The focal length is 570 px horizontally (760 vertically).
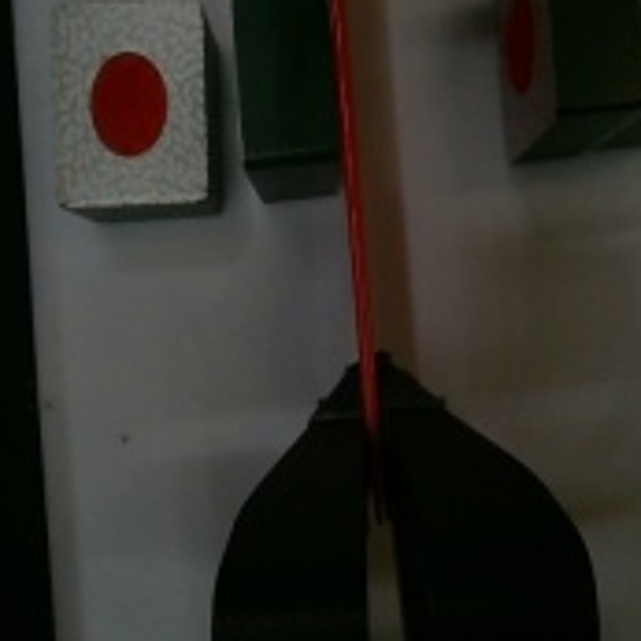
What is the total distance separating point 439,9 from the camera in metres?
0.147

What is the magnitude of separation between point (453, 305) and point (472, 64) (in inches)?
1.87

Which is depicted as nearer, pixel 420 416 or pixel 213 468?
pixel 420 416

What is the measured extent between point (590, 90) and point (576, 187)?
0.126 feet

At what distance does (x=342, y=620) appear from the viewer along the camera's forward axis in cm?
7.0

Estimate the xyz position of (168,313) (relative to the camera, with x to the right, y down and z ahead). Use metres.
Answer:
(-0.040, -0.001, 0.155)

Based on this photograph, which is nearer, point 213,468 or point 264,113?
point 264,113

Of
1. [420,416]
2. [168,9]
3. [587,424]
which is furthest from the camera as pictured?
[587,424]

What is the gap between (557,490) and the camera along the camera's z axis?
154 mm

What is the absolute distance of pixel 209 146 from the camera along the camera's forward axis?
136 mm

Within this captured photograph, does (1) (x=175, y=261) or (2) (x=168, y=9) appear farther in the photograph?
(1) (x=175, y=261)

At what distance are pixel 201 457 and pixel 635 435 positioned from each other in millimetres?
119

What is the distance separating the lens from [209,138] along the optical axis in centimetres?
13.6

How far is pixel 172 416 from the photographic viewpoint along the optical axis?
0.514 ft

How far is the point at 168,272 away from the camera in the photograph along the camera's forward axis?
154 mm

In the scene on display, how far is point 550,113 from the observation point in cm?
11.6

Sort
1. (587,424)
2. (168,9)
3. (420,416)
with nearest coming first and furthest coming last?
1. (420,416)
2. (168,9)
3. (587,424)

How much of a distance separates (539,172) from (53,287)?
0.131 m

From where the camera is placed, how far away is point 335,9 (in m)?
0.111

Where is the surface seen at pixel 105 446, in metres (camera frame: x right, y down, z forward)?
(-0.058, 0.026, 0.158)

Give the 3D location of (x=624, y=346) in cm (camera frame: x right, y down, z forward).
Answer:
(8.2, 0.5, 14.9)

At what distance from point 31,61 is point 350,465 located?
12.0 centimetres
